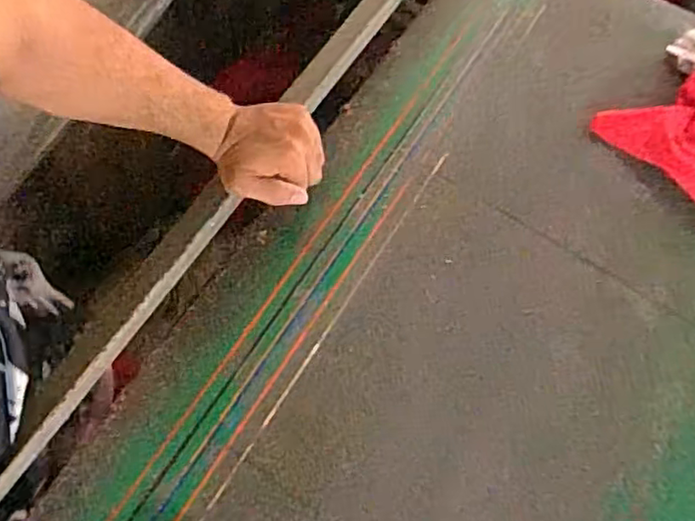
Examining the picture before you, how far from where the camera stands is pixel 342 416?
0.55 meters

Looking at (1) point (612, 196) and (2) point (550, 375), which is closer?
(2) point (550, 375)

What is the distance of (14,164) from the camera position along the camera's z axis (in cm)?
72.6

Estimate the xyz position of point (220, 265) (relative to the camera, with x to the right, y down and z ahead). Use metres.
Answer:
(-0.128, 0.005, 0.607)

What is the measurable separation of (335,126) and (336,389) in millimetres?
290

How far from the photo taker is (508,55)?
749 mm

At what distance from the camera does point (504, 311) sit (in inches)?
23.93

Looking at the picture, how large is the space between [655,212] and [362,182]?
0.30 meters

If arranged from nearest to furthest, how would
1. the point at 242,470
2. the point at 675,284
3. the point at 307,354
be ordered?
the point at 242,470, the point at 307,354, the point at 675,284

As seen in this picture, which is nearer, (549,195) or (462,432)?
(462,432)

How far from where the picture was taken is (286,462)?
52.5cm

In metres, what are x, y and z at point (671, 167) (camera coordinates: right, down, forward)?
(0.338, -0.097, 0.686)

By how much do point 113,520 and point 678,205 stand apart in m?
0.63

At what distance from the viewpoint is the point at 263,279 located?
0.60 metres

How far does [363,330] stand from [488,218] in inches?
7.00

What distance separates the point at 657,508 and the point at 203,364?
0.41 metres

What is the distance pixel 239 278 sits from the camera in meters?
0.60

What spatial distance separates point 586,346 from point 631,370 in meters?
0.04

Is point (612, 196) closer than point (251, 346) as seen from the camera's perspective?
No

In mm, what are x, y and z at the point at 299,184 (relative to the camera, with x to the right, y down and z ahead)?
(-46, -73, 587)

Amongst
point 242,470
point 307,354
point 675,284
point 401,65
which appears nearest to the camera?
point 242,470

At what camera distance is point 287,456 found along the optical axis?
0.53 meters

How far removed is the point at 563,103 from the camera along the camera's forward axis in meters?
0.72
